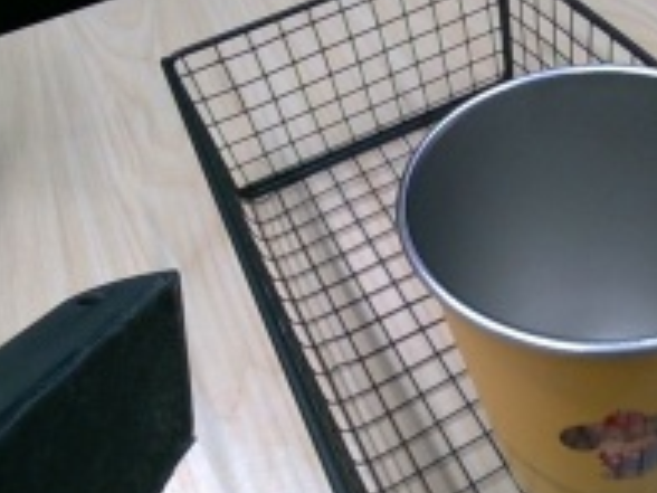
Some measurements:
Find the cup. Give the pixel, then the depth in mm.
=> 605,410, 140 mm
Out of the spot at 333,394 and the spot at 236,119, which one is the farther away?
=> the spot at 236,119
